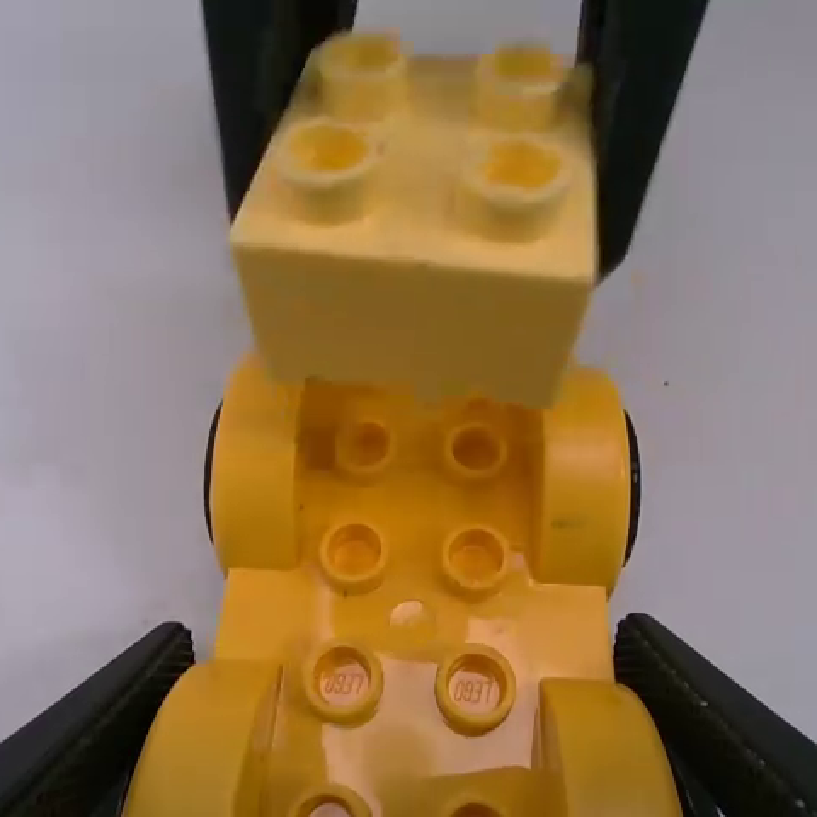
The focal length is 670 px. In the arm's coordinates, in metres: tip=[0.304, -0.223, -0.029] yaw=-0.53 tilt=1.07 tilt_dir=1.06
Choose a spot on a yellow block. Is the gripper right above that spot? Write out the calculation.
Yellow block: at (414, 225)
Where the gripper would land: (404, 656)
Error right in the image ~ 0.003 m
Error up in the image ~ 0.022 m
Image right, in the arm's axes = (cos(yaw), sin(yaw)) = (cos(-0.53), sin(-0.53)) = (0.863, -0.506)
Image up, in the arm's axes = (-sin(yaw), cos(yaw)) = (0.506, 0.863)
Move = error right * image right + error up * image up = 0.003 * (0.863, -0.506) + 0.022 * (0.506, 0.863) = (0.014, 0.017) m
New position = tip + move = (0.304, -0.223) + (0.014, 0.017) = (0.318, -0.206) m
Distance to move = sqrt(0.014**2 + 0.017**2) = 0.022 m
Lined up (within 0.02 m)? 0.022 >= 0.02, so no
